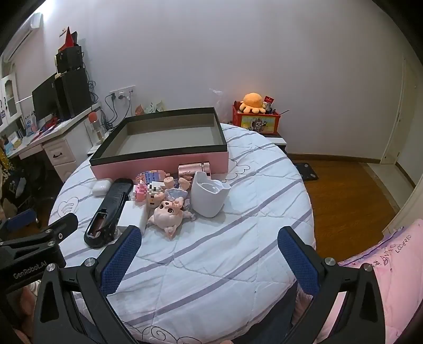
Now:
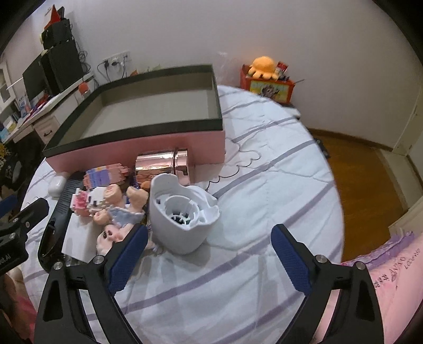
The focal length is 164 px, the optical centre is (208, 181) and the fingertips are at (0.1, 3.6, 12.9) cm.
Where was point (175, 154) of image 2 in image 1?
[202, 164]
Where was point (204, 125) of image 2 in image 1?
[216, 148]
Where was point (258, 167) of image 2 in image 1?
[249, 174]
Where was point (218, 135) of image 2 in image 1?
[225, 154]
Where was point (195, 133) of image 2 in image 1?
[211, 153]
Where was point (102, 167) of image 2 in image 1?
[154, 170]
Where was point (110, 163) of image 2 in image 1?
[157, 169]
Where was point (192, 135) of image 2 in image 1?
[209, 154]
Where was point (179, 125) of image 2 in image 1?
[201, 148]
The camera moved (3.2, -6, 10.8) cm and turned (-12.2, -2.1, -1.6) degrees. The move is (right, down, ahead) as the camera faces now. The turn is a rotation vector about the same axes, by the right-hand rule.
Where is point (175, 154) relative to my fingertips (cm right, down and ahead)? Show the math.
Same point in image 1: (202, 164)
Lens distortion: small
Without the rotation = (202, 164) rotated by (12.2, 2.1, 1.6) degrees = (209, 127)
Disparity in x = 209 - 175 = 34 px
Pixels from centre = 209 - 208 = 1 px
Depth = (focal length × move right - pixels from centre × move ahead) / disparity = (164 × 3.2 - 1 × 10.8) / 34 = (524.8 - 10.8) / 34 = 514 / 34 = 15.1 cm
Right of the camera = (x - centre x) × depth / focal length = (175 - 208) × 15.1 / 164 = -3.0 cm
Down from the camera = (y - centre y) × depth / focal length = (154 - 181) × 15.1 / 164 = -2.5 cm
From the fingertips = (right, down, depth) - fingertips = (-3.0, -2.5, 15.1) - (0.1, 3.6, 12.9) = (-3.1, -6.1, 2.2) cm
Would closing now pinch that exact spot? no
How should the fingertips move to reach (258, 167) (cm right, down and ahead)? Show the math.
Same point in image 1: (249, 174)
Lens distortion: small
Without the rotation = (249, 174) rotated by (12.2, 2.1, 1.6) degrees = (258, 139)
Disparity in y = 139 - 167 = -28 px
Pixels from centre = 139 - 181 = -42 px
Depth = (focal length × move down - pixels from centre × move ahead) / disparity = (164 × (-6) - (-42) × 10.8) / (-28) = (-984 - (-453.6)) / (-28) = -530.4 / (-28) = 18.9 cm
Right of the camera ≈ 6.0 cm
Down from the camera ≈ -1.6 cm
From the fingertips = (right, down, depth) - fingertips = (6.0, -1.6, 18.9) - (0.1, 3.6, 12.9) = (5.9, -5.2, 6.0) cm
Would closing now pinch that exact spot? no
